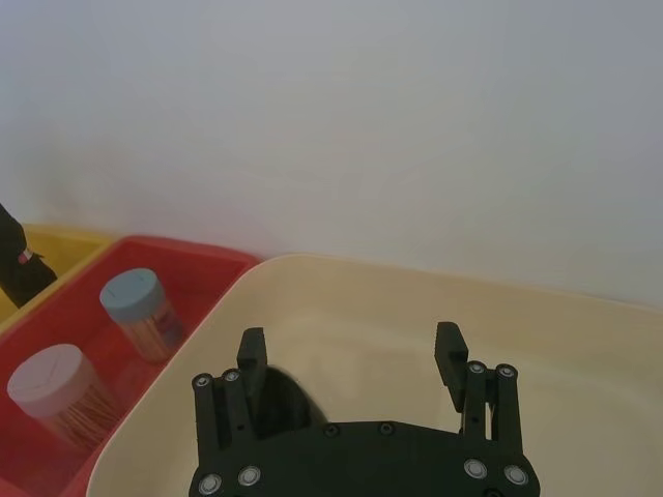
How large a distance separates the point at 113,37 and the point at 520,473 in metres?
0.387

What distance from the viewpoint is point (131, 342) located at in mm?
379

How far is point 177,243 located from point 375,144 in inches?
9.80

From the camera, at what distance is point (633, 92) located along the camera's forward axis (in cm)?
22.6

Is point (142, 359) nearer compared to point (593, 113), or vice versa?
point (593, 113)

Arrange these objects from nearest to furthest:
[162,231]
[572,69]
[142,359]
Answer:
[572,69] → [142,359] → [162,231]

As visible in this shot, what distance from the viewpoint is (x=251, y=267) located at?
38.8 cm

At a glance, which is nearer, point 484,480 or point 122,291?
point 484,480

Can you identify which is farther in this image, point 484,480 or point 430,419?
point 430,419

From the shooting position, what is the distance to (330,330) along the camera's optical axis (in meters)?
0.400

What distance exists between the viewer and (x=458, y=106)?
0.862 feet

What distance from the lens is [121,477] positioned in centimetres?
24.9

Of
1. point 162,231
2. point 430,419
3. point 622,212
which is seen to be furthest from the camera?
point 162,231

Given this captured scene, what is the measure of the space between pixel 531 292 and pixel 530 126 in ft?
0.410

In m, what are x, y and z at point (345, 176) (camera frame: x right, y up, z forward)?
(0.011, 0.056, 0.324)

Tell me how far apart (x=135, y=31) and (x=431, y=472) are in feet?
1.169

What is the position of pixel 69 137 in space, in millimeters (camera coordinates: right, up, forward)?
(-268, 113, 414)

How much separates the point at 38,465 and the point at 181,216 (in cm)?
24.3

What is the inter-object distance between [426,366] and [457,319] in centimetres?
5.0

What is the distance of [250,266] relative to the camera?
0.389 meters

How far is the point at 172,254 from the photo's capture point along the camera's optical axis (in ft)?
1.410

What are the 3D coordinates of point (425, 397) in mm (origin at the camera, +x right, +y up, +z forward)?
(77, -123, 334)

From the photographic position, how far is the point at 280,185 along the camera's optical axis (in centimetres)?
35.3
